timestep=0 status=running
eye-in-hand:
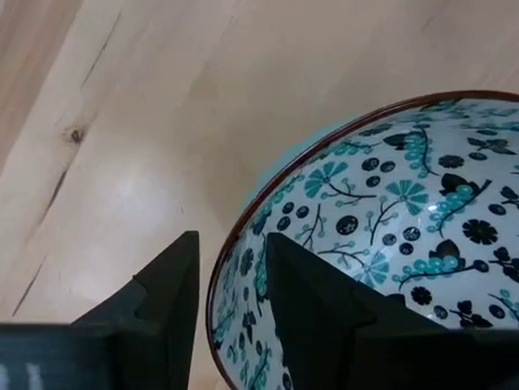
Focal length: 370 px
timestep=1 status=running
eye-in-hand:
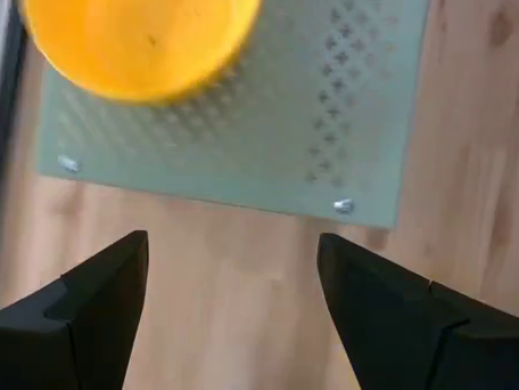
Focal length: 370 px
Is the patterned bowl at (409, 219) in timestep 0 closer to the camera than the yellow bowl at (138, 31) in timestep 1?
yep
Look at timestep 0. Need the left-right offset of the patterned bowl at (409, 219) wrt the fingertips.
2.8 inches to the right
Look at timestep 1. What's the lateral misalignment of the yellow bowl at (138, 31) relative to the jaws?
1.9 inches to the left
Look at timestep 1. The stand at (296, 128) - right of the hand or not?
yep
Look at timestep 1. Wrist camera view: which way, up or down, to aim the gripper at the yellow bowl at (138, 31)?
up
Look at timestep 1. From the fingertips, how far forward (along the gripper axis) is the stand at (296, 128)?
about 5.2 inches
